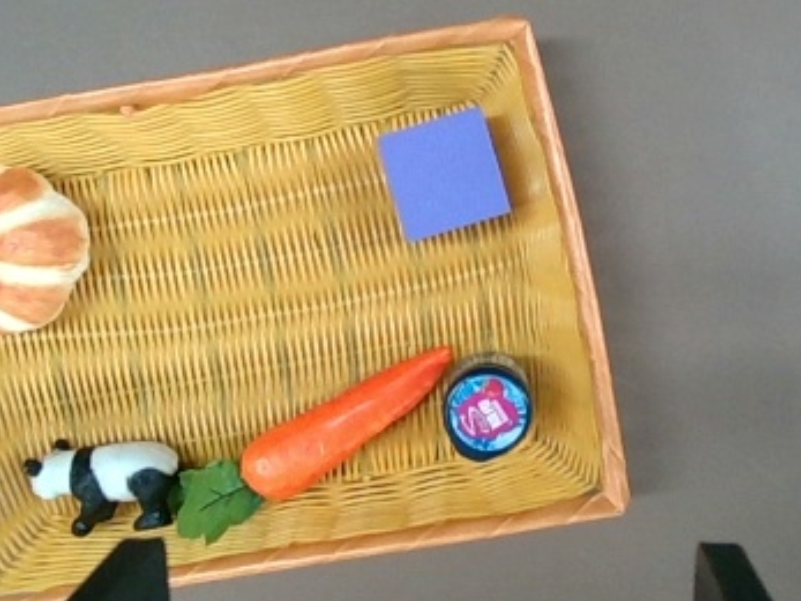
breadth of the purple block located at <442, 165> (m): 0.059
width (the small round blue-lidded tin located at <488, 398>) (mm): 46
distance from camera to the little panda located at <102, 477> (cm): 52.5
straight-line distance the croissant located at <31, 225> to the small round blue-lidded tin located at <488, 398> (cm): 27.7
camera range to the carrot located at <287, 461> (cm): 52.1
